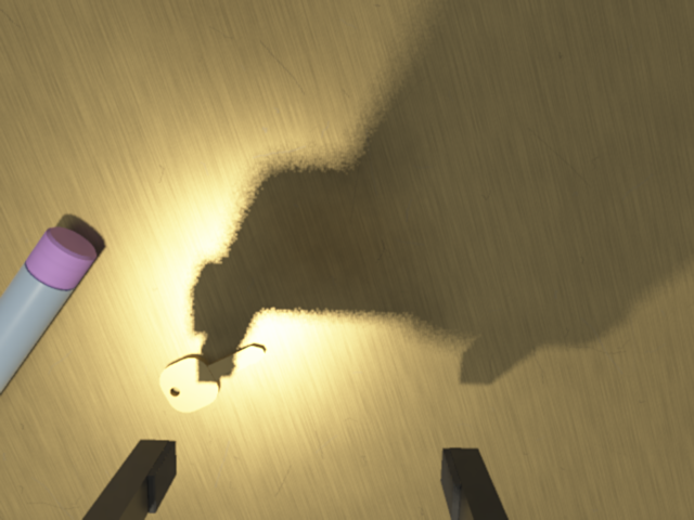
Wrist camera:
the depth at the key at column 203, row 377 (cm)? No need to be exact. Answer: 22 cm
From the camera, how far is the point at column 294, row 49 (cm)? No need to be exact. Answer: 20 cm
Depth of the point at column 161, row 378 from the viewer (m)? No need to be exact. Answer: 0.22 m
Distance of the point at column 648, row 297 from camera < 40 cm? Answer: Yep
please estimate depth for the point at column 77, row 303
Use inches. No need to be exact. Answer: 9 in
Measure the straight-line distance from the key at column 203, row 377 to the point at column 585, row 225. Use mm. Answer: 148 mm
